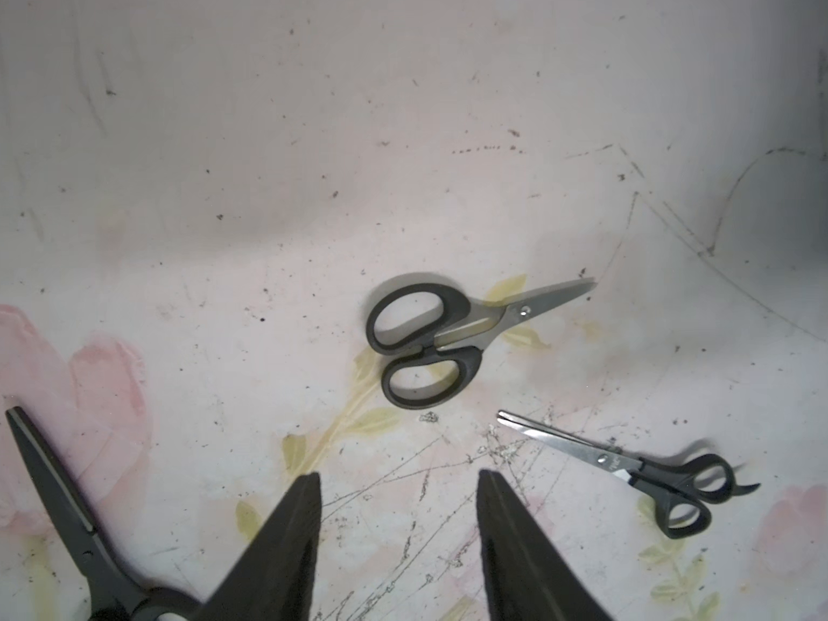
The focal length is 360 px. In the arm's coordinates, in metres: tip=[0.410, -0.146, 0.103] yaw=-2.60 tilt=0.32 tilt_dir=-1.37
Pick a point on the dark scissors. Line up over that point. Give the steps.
Dark scissors: pixel (91, 550)
Where the gripper would land: (379, 367)
Error right in the image ≈ -0.139 m
Error up in the image ≈ -0.078 m
Image right, in the arm's axes = (cos(yaw), sin(yaw)) = (cos(-2.60), sin(-2.60)) = (-0.857, -0.516)
Image up, in the arm's axes = (-sin(yaw), cos(yaw)) = (0.516, -0.857)
Move = error right · image right + error up · image up = -0.139 · (-0.857, -0.516) + (-0.078) · (0.516, -0.857) = (0.079, 0.139) m
Target = tip + move = (0.410, -0.146) + (0.079, 0.139) = (0.489, -0.007) m
Distance to move = √(0.079² + 0.139²) = 0.160 m
Already lined up (within 0.02 m)? 0.160 ≥ 0.02, so no
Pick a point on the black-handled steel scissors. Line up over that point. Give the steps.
Black-handled steel scissors: pixel (665, 482)
Where the gripper would land: (379, 367)
Error right in the image ≈ 0.165 m
Error up in the image ≈ -0.071 m
Image right, in the arm's axes = (cos(yaw), sin(yaw)) = (cos(-2.60), sin(-2.60)) = (-0.857, -0.516)
Image up, in the arm's axes = (-sin(yaw), cos(yaw)) = (0.516, -0.857)
Move = error right · image right + error up · image up = 0.165 · (-0.857, -0.516) + (-0.071) · (0.516, -0.857) = (-0.178, -0.024) m
Target = tip + move = (0.410, -0.146) + (-0.178, -0.024) = (0.232, -0.170) m
Distance to move = √((-0.178)² + (-0.024)²) = 0.180 m
Already lined up (within 0.02 m)? 0.180 ≥ 0.02, so no
